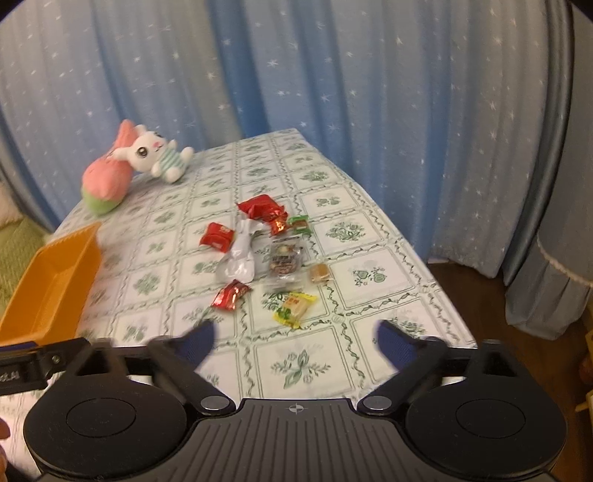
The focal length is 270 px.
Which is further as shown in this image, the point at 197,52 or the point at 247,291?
the point at 197,52

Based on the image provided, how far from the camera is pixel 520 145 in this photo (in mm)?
706

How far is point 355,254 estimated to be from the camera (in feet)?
1.140

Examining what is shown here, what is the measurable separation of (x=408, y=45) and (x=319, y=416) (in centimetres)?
87.7

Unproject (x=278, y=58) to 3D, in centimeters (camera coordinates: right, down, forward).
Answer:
(-5.1, -58.9, 67.0)

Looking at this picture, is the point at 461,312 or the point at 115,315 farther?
the point at 461,312

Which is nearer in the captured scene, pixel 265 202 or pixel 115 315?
pixel 115 315

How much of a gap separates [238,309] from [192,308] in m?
0.062

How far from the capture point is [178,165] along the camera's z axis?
24.41 inches

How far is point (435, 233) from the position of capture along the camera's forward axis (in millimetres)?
1152

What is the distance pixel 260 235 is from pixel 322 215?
0.100m

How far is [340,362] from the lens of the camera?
247mm

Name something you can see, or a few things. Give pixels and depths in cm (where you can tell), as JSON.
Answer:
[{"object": "white pouch", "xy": [238, 260], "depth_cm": 35.6}, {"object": "small red candy", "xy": [230, 294], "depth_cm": 31.5}, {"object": "yellow candy", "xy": [294, 304], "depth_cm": 29.3}, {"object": "empty orange tray", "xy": [48, 285]}]

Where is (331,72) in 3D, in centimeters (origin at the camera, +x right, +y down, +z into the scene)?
(11.4, -57.2, 72.3)

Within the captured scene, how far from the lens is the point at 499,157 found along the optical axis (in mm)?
798

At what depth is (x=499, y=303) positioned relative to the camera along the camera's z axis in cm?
104.3

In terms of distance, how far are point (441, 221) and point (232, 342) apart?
112.5 centimetres

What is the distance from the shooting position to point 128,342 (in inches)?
11.69
